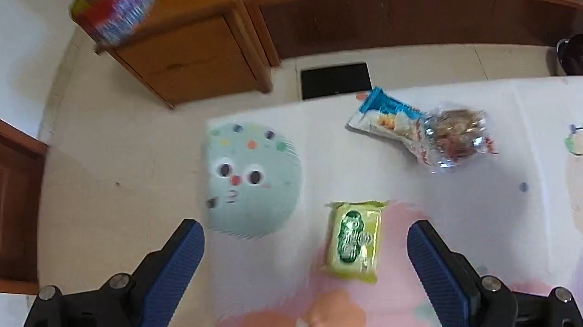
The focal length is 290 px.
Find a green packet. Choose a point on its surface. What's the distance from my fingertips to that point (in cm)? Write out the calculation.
Where the fingertips would meet: at (301, 221), depth ≈ 13.1 cm
Green packet: at (356, 223), depth ≈ 22.6 cm
Ahead = object depth - fingertip depth = 22.6 - 13.1 = 9.5 cm
Right of the fingertips ≈ 4.5 cm
Down from the fingertips ≈ 2.7 cm
Total distance = √(ahead² + right² + down²) = √(9.5² + 4.5² + 2.7²) = 10.9 cm
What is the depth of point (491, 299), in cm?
6.0
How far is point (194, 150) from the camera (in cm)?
103.9
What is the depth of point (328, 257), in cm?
22.5
